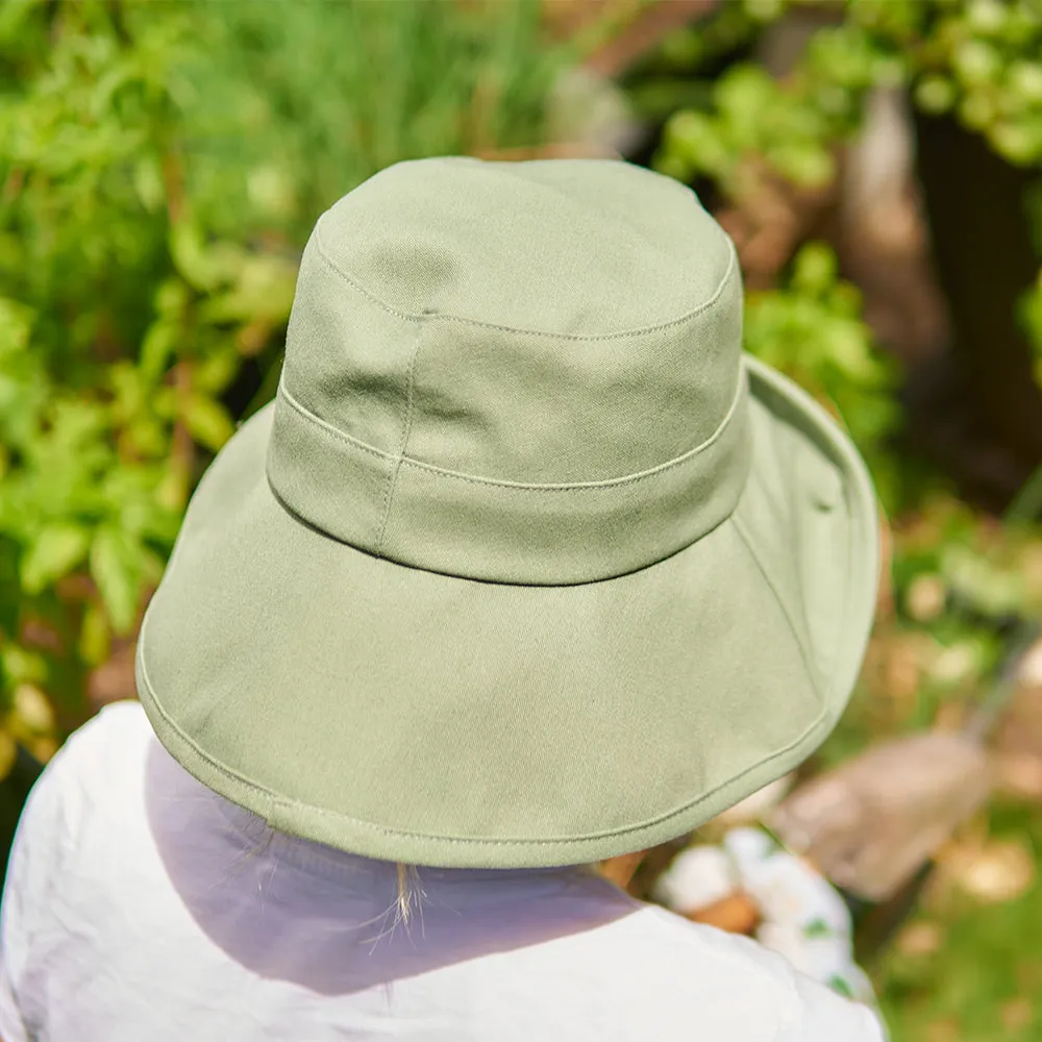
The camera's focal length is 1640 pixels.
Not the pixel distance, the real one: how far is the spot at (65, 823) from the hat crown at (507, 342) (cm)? I'd say 32.6 centimeters.
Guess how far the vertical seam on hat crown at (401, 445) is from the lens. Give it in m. Approximately 0.672 meters.
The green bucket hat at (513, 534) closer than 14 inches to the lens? no
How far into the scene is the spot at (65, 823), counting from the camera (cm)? I'd estimate 77.9 centimeters.
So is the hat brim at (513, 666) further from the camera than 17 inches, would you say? yes
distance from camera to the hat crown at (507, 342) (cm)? It's 65.4 centimeters away.
